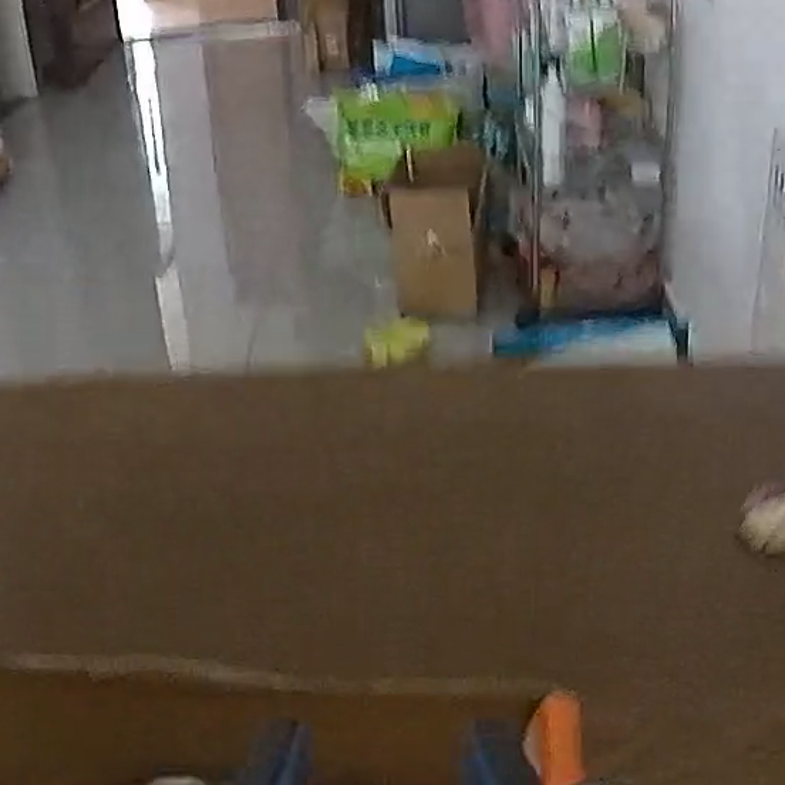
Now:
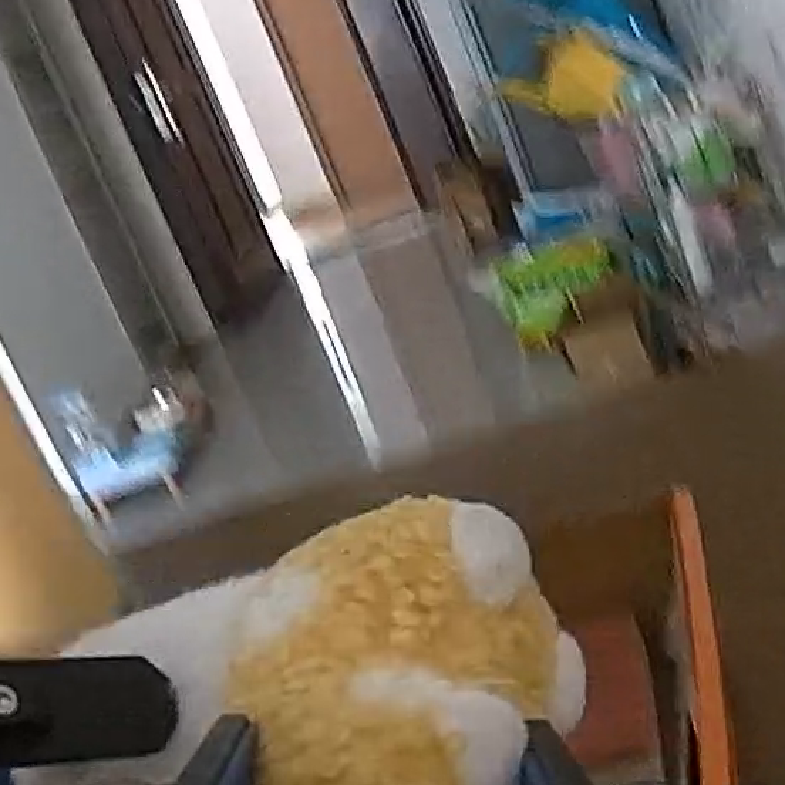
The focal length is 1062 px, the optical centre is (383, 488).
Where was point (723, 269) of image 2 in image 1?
[576, 168]
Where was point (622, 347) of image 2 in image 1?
[448, 220]
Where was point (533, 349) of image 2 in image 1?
[354, 192]
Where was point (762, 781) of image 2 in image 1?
out of view
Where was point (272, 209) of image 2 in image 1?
out of view
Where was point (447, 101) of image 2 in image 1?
out of view
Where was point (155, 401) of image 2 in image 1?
out of view
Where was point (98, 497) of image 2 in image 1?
out of view
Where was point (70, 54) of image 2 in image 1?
out of view
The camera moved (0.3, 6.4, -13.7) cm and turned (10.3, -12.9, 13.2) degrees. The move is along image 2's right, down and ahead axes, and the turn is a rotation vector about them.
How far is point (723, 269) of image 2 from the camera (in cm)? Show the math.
Match in image 1: (576, 168)
Lens distortion: too large to triangulate
Depth ≈ 198.7 cm
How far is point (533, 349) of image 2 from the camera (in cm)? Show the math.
Match in image 1: (354, 192)
Lens distortion: too large to triangulate
Depth ≈ 293.1 cm
